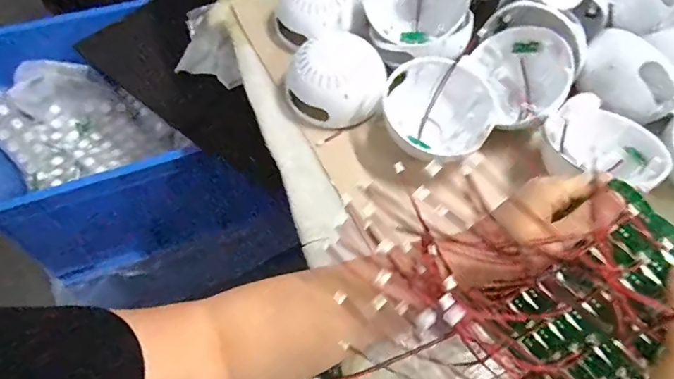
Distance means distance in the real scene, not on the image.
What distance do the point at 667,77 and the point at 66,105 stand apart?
3.173 feet

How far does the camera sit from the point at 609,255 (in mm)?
345

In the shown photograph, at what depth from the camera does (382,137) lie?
50.9 centimetres

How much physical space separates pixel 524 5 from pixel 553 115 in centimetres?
12.0

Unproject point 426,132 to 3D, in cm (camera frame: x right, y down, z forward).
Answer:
(9.9, -6.3, 53.1)

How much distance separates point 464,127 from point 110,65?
77.6 centimetres

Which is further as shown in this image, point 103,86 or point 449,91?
point 103,86

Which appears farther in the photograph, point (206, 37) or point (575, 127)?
point (206, 37)

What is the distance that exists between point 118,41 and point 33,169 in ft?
0.97

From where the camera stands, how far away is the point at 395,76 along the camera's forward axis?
1.633 feet

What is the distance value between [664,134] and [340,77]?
13.60 inches

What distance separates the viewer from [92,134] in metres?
0.91

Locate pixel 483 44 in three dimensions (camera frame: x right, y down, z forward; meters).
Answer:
(0.168, -0.166, 0.544)

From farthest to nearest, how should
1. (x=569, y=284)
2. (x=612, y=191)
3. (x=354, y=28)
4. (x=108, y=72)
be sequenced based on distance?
1. (x=108, y=72)
2. (x=354, y=28)
3. (x=569, y=284)
4. (x=612, y=191)

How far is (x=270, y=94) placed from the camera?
0.54 m

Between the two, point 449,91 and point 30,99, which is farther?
point 30,99

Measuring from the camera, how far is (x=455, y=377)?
391 millimetres

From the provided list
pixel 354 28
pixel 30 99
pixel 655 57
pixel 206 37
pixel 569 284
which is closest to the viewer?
pixel 569 284

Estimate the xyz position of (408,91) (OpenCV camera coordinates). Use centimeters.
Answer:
(7.8, -10.7, 51.9)

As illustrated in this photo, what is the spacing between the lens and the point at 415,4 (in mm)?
566

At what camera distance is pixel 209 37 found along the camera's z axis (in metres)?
0.78

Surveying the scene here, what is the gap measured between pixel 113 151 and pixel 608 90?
81.9cm

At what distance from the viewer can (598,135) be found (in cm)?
50.1
